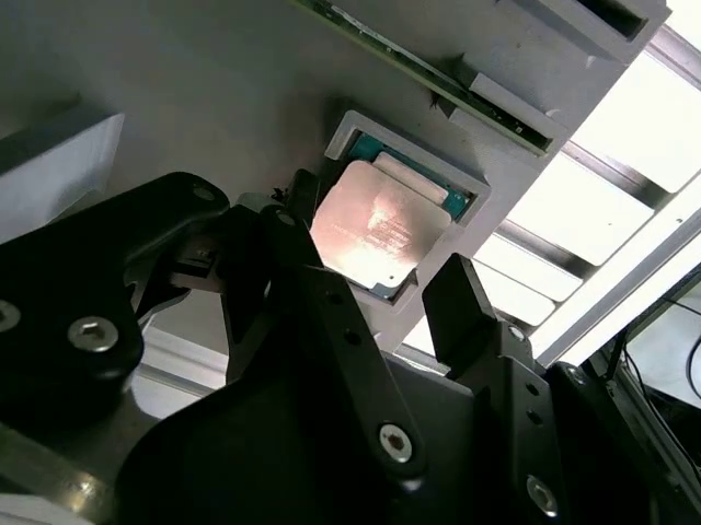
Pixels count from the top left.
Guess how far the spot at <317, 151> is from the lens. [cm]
15.6
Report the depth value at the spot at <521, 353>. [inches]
4.3
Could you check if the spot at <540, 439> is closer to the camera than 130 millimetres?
yes
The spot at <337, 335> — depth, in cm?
7.7
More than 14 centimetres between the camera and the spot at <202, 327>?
yes
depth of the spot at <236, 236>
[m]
0.104
